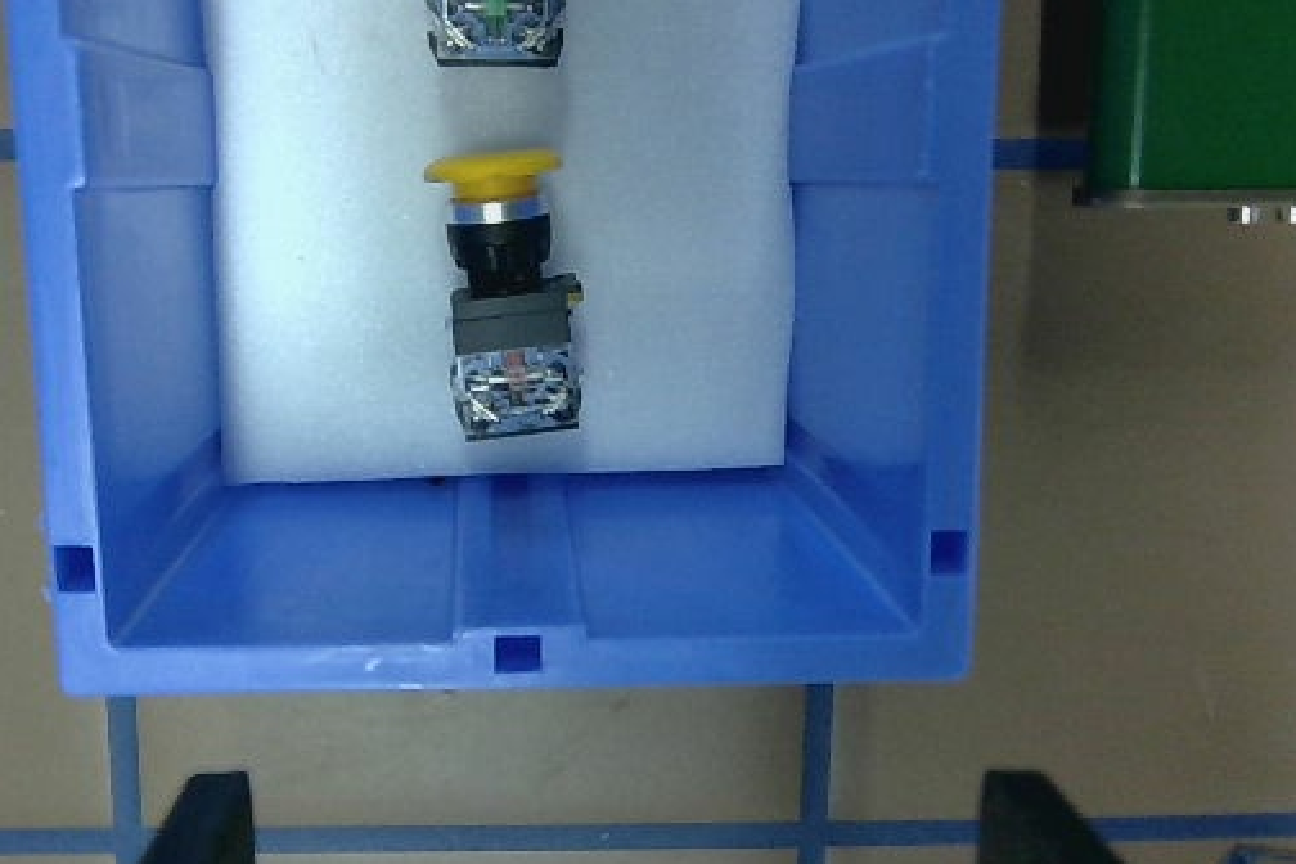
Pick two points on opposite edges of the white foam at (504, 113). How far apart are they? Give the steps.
True size ≈ 16.6 cm
Endpoints: (219, 113), (785, 113)
Apparent size = 785 − 219 = 566 px
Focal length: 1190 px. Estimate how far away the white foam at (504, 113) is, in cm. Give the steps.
Depth = focal length × true size / apparent size = 1190 × 16.6 / 566 = 34.9 cm
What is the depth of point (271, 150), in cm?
34.8
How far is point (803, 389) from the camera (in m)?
0.352
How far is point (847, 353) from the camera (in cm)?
31.2
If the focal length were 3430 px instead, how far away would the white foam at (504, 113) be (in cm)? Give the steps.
Depth = focal length × true size / apparent size = 3430 × 16.6 / 566 = 100.6 cm
